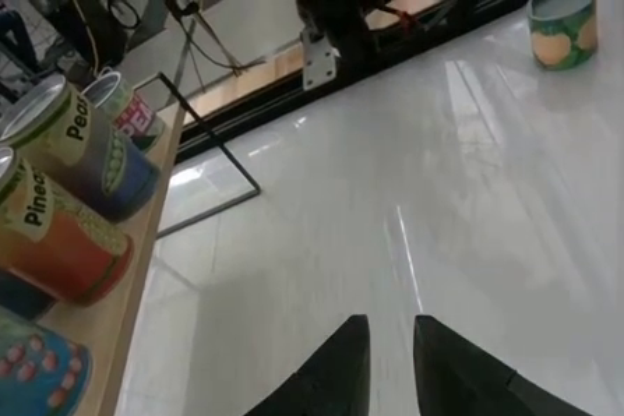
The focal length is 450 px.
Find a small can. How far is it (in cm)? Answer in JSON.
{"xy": [6, 214], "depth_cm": 26.3}
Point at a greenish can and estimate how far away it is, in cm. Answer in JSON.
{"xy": [571, 49], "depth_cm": 44.5}
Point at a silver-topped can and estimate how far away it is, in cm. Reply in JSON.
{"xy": [112, 95], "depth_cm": 38.2}
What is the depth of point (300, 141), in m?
0.593
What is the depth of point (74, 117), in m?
0.319
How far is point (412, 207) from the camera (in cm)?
44.6
